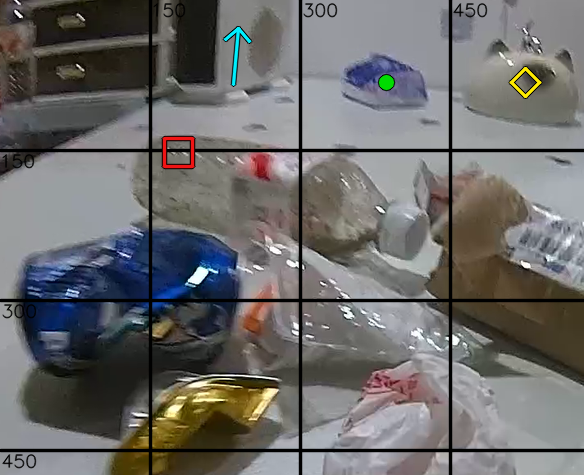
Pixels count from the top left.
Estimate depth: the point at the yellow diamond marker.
84.0 cm
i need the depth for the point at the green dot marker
87.5 cm
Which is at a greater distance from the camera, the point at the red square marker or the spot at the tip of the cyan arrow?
The spot at the tip of the cyan arrow
